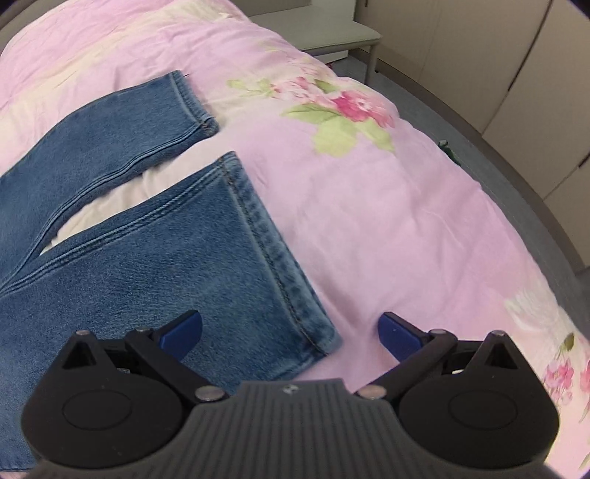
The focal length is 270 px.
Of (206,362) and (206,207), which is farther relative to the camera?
(206,207)

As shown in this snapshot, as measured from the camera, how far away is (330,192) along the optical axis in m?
0.192

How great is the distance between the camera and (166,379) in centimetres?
6.2

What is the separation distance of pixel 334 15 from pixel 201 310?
1081 millimetres

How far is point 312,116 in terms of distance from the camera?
22.9cm

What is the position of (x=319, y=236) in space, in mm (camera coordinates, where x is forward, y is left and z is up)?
(180, -18, 9)

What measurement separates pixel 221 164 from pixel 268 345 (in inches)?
5.21

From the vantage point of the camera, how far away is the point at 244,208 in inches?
7.21

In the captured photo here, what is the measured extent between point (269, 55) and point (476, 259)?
0.340m

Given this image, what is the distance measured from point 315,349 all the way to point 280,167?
13.7 cm

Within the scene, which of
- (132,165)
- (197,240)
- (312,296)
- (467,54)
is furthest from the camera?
(467,54)

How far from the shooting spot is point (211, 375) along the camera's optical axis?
0.148 metres

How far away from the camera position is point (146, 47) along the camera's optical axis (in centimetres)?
30.9

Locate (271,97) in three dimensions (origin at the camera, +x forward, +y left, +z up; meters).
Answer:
(0.254, 0.022, 0.159)

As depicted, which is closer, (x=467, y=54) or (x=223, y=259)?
(x=223, y=259)

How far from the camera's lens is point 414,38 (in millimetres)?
913

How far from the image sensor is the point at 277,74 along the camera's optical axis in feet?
0.915
